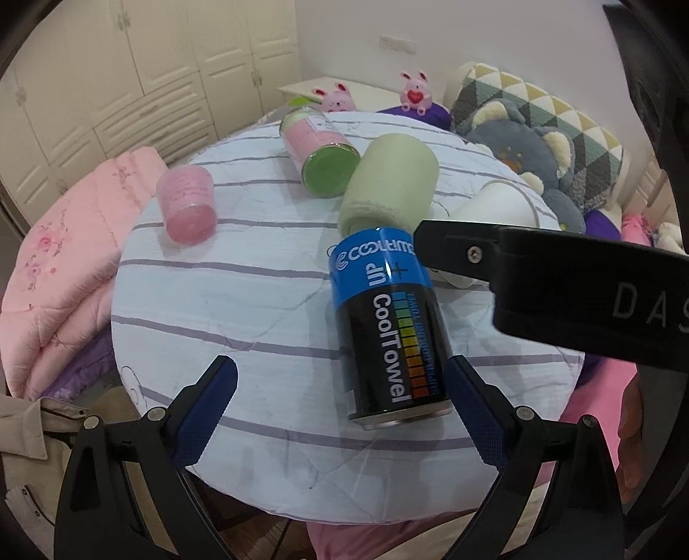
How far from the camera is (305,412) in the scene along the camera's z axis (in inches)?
6.07

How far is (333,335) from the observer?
185mm

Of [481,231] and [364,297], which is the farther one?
[364,297]

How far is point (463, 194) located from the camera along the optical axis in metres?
0.272

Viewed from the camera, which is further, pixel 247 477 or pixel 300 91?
pixel 300 91

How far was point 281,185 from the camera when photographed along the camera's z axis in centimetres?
28.7

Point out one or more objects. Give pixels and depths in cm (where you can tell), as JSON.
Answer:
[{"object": "pink quilt", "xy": [65, 267]}, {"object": "green lid", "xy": [321, 151], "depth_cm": 22.7}, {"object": "white paper cup", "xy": [495, 207], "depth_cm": 17.3}, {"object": "pale green cup", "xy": [390, 185], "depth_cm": 18.6}, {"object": "round striped table", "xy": [215, 302], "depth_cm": 20.4}, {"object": "small pink cup", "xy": [187, 205], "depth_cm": 20.7}]

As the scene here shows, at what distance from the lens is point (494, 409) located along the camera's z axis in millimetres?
68

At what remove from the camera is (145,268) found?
22.7 cm

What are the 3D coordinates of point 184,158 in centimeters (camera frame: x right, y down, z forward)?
(-108.8, -87.7, 148.6)

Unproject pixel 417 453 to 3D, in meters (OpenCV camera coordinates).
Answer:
(0.048, 0.104, 0.134)

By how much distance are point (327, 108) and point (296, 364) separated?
0.656 metres

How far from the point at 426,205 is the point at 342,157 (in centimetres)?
9.5

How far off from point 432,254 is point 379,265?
1.91 inches

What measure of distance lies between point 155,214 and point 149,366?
20.8 centimetres

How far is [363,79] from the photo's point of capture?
126.0 cm

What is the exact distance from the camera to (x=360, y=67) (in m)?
1.206

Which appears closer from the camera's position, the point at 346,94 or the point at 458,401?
the point at 458,401
